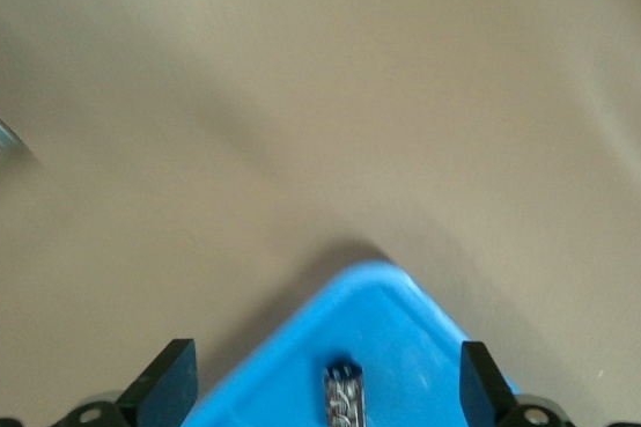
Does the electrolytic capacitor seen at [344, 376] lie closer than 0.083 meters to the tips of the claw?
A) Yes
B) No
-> B)
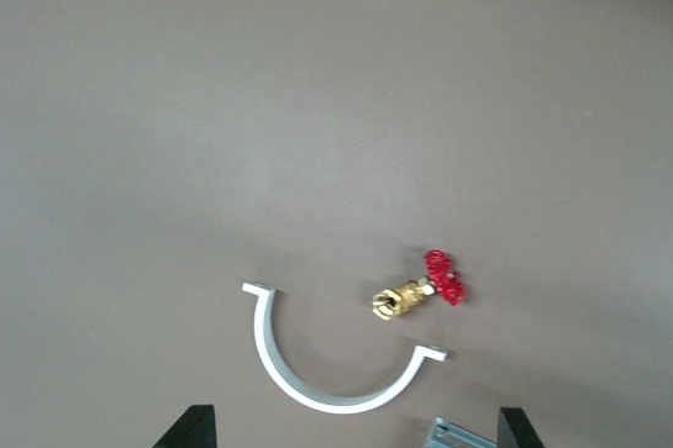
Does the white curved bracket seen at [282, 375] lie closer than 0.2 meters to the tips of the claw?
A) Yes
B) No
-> B)
